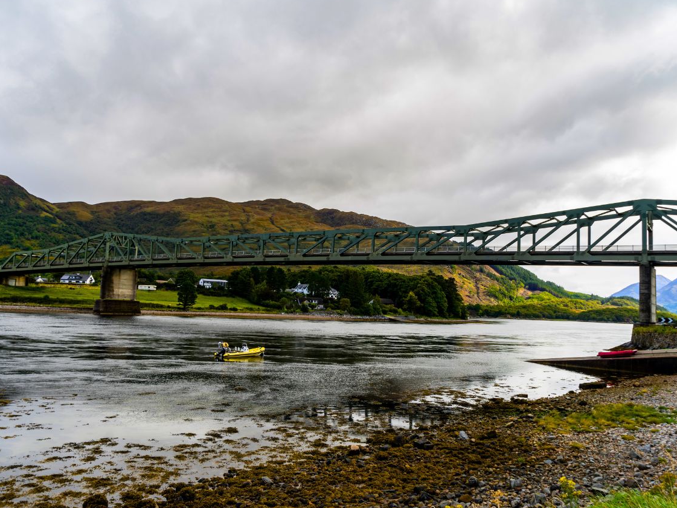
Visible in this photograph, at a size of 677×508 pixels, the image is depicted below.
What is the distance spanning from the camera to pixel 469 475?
535 inches

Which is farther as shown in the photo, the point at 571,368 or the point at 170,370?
the point at 571,368

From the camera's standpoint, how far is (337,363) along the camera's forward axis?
1693 inches

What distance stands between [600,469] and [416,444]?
19.5 feet

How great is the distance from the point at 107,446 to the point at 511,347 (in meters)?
65.4

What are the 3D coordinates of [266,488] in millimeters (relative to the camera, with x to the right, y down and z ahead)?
(-1964, 6418, 12642)

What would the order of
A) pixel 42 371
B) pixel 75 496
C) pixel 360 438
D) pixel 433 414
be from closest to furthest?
pixel 75 496
pixel 360 438
pixel 433 414
pixel 42 371

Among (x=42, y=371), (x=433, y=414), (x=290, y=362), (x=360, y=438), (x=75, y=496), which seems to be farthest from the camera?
(x=290, y=362)

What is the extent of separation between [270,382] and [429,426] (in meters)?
14.4

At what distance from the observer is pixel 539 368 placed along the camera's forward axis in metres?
45.3

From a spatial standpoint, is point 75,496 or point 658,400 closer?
point 75,496

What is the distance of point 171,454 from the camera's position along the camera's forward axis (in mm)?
15484

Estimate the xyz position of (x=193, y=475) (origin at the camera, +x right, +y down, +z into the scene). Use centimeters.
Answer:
(-425, 651, 1356)

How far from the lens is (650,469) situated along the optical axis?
13.4 meters

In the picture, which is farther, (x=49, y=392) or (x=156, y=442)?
(x=49, y=392)

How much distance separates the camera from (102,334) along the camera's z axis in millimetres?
65923

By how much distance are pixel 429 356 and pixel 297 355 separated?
15.9 m

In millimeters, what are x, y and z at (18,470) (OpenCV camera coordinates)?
(-9381, 6369, 13571)

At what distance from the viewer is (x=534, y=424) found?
20127 millimetres

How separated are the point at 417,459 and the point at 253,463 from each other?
5310 mm

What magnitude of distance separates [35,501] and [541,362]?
48569mm

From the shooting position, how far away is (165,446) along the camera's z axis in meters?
16.3

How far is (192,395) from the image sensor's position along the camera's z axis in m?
26.0
